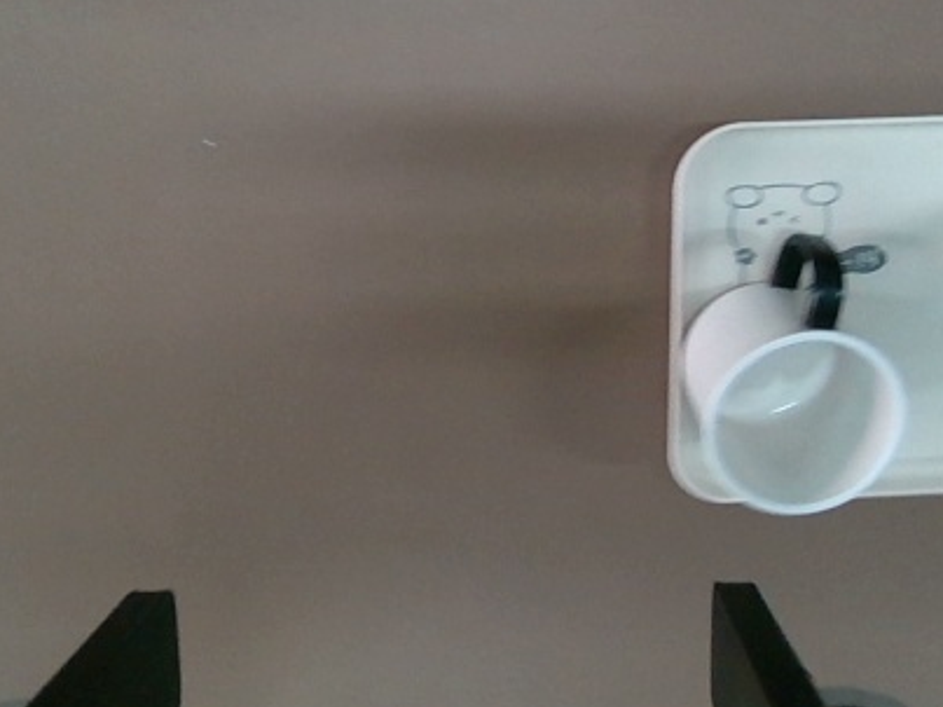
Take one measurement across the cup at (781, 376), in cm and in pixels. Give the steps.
True size ~ 12.1 cm
Endpoints: (735, 288), (845, 500)
Size in the image = sqrt((845 - 735)**2 + (500 - 288)**2) = 239 px
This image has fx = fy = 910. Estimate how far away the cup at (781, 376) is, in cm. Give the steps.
Distance from the camera = focal length * true size / size in the image = 910 * 12.1 / 239 = 46.1 cm
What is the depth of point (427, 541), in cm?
53.8
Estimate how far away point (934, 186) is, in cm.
47.2
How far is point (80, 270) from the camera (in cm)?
48.4
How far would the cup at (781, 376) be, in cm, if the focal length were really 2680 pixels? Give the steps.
Distance from the camera = focal length * true size / size in the image = 2680 * 12.1 / 239 = 135.7 cm
